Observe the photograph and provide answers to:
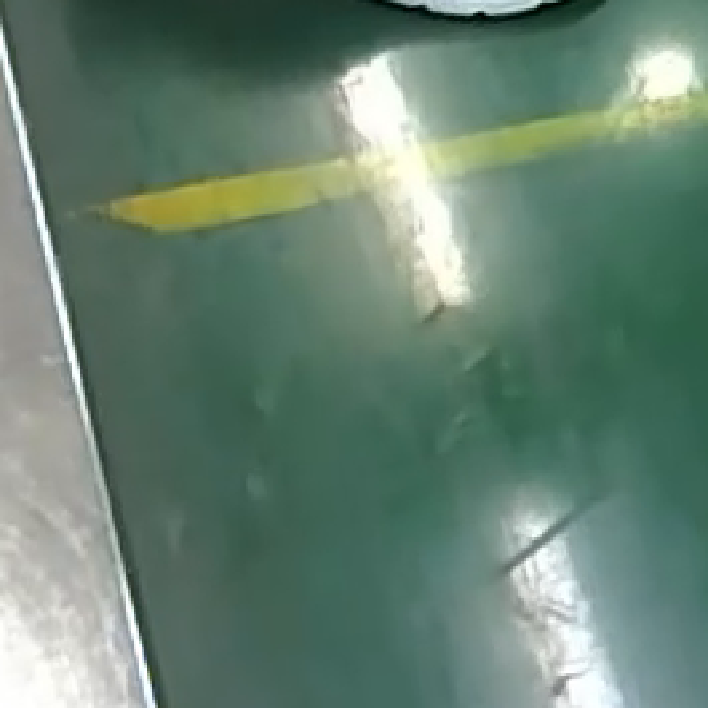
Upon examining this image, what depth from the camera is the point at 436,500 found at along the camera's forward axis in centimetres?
58.9

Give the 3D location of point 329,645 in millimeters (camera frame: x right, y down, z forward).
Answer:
(-8, 100, 568)

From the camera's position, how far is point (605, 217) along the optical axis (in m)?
0.655

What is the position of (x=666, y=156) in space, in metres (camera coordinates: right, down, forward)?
(0.130, -0.082, 0.665)

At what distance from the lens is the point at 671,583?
0.588 metres

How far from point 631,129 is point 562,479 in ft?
0.527

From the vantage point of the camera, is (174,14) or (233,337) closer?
(233,337)

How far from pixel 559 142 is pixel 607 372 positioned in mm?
105

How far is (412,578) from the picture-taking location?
57.8cm

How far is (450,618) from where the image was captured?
575mm

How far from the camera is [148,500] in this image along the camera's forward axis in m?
0.583

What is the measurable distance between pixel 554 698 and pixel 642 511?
0.077 metres

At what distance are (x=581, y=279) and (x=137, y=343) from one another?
17.8cm

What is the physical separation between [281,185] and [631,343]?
152 mm

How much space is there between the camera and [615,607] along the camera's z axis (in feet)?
1.905

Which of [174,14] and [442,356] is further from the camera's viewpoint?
[174,14]

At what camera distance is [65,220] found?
2.058 feet

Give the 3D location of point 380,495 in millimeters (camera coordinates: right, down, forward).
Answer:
(10, 51, 588)

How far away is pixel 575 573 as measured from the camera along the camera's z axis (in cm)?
58.2

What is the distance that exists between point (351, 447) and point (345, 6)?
0.711 ft

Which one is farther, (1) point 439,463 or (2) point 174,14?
(2) point 174,14
